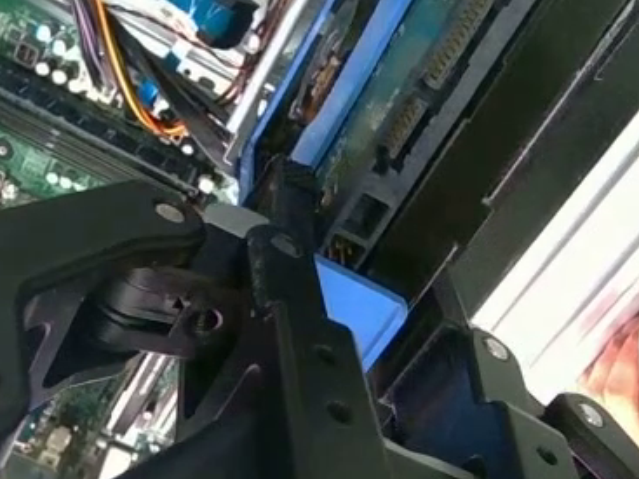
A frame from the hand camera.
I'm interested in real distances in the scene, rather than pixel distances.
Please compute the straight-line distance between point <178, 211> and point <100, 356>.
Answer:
0.027m
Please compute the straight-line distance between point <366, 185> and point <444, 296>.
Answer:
0.028m
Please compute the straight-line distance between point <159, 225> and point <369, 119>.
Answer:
0.051m
